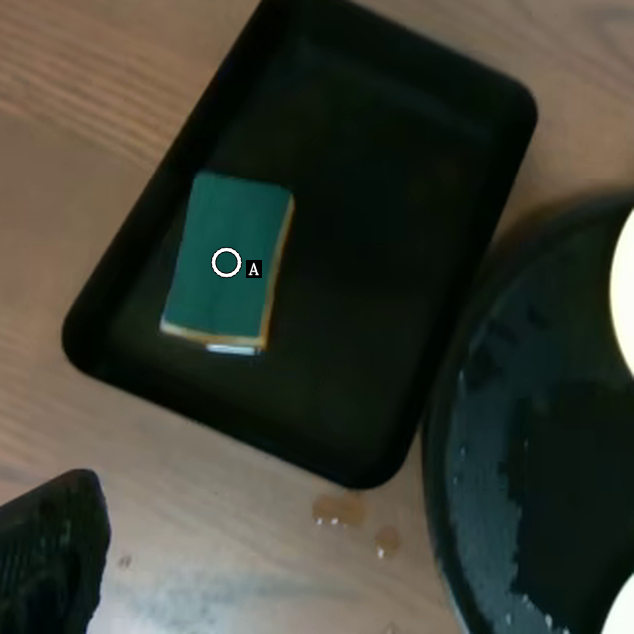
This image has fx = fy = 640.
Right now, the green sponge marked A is 10.8 inches from the gripper tips.
